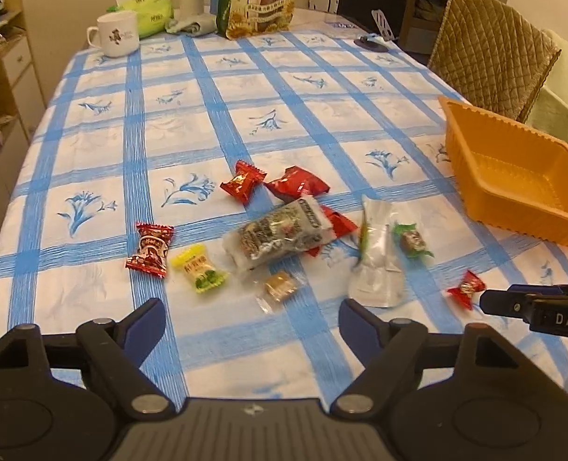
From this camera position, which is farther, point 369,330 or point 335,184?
point 335,184

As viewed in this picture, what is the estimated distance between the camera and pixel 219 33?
0.692 meters

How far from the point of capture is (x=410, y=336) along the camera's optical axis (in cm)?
8.9

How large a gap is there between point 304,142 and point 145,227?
9.00 inches

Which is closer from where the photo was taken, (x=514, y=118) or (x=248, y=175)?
(x=248, y=175)

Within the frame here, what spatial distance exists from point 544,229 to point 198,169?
0.431 m

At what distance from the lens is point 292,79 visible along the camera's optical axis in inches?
21.94

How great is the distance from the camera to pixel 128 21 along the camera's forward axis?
542mm

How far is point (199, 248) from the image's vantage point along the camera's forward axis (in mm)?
298

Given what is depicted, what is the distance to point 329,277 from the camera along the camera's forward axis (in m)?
0.302

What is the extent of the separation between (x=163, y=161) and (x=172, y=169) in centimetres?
2.0

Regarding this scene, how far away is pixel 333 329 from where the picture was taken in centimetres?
26.9

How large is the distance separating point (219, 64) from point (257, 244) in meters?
0.438

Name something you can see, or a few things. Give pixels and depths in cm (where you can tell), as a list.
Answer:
- mug (117, 35): 54.6 cm
- blue-checked tablecloth (178, 120): 44.1 cm
- clear dark snack pack (281, 234)
- tissue pack (145, 10): 63.1 cm
- small brown candy (280, 290): 27.6 cm
- silver pouch (377, 260): 29.6 cm

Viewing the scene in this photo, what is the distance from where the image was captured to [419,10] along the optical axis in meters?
2.800

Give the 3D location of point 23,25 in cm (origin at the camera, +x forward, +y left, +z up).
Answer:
(94.3, 104.0, 83.5)

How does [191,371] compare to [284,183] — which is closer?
[191,371]

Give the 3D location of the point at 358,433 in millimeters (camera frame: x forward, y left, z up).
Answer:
(54, -14, -36)
